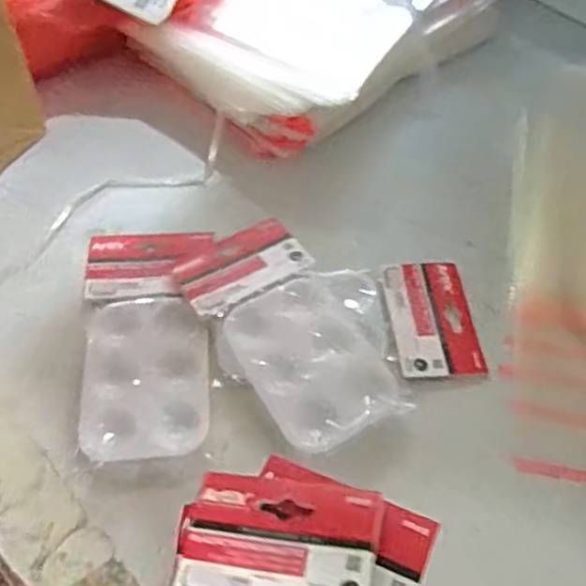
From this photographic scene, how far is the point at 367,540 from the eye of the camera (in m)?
0.364

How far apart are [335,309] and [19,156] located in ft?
1.058

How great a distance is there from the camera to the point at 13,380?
516 mm

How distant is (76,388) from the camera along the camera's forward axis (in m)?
0.505

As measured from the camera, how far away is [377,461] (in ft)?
1.545

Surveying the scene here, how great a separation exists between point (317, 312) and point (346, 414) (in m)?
0.082

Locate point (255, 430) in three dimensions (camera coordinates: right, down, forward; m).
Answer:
(-0.025, 0.090, 0.482)

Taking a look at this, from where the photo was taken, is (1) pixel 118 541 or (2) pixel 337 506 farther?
(1) pixel 118 541

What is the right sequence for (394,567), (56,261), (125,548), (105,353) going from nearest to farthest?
(394,567)
(125,548)
(105,353)
(56,261)

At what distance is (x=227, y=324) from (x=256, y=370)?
0.042 metres

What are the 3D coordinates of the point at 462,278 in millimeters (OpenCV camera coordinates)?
(135, -12, 566)

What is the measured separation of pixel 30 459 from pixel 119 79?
14.12 inches

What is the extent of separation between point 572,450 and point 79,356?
34.6cm

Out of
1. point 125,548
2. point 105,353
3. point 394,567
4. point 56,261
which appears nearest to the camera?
point 394,567

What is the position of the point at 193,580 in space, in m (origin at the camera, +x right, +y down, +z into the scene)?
(-0.050, 0.145, 0.376)

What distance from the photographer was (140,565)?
0.447 metres

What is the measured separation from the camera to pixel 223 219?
1.949 feet

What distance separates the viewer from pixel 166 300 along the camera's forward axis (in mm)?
535

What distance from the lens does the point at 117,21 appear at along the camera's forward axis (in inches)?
25.04

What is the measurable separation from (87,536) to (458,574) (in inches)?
8.94

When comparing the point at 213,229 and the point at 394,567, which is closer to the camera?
the point at 394,567

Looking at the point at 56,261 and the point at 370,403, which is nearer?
the point at 370,403

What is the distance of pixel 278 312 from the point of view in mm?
525
